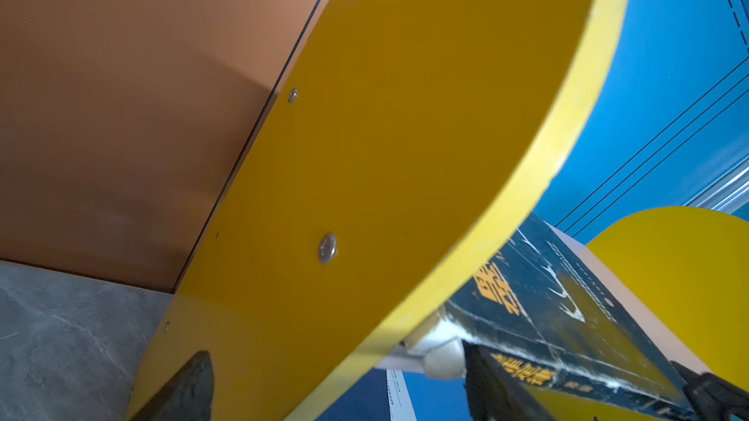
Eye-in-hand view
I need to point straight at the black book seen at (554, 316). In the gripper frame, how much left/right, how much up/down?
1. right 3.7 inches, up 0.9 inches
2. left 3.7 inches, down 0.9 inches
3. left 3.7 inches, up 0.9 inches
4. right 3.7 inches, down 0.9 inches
4.
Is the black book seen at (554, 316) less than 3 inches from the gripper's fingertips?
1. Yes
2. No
2.
